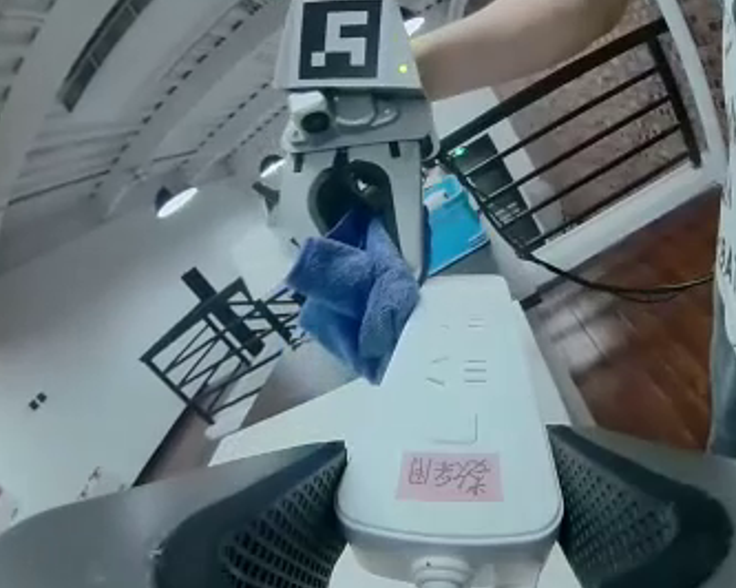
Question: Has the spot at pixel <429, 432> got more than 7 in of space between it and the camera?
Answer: No

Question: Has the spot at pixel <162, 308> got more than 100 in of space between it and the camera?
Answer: Yes

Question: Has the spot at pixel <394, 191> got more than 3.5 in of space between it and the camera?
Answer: Yes

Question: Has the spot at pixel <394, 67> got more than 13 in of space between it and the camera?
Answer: No

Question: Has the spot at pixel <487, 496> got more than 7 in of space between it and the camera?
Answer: No

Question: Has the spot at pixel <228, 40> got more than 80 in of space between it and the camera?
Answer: Yes

